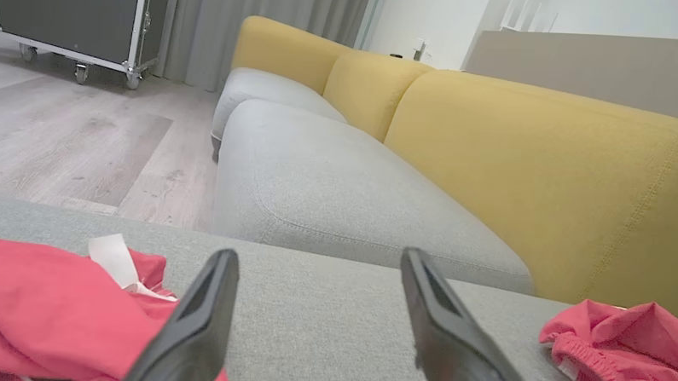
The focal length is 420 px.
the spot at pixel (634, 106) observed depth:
1.12m
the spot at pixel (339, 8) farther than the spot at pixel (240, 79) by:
1.51m
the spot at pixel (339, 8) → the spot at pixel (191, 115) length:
1.71m
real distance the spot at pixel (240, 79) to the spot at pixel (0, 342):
1.94m
